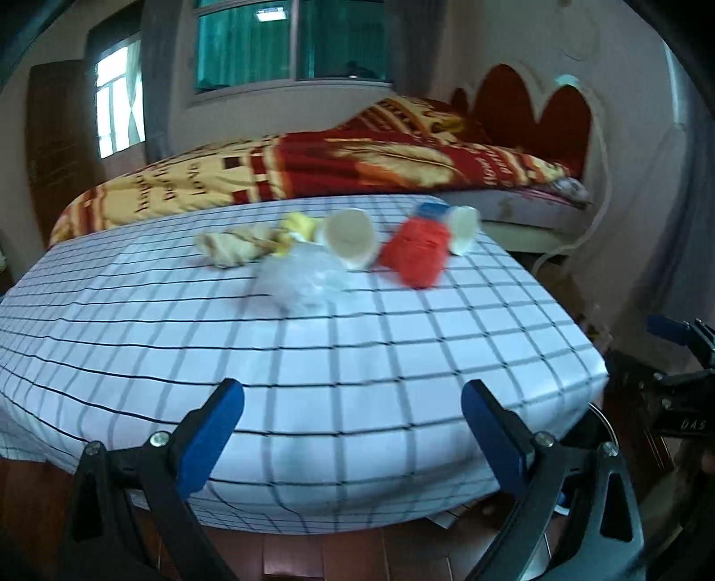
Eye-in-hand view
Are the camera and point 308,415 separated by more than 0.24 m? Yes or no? No
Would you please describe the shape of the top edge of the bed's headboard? It has rounded, scalloped curves along the top.
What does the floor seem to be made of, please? Reddish-brown tiles
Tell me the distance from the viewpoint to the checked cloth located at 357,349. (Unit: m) About 0.215 m
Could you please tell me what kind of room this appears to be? It appears to be a bedroom, with a bed behind a covered table.
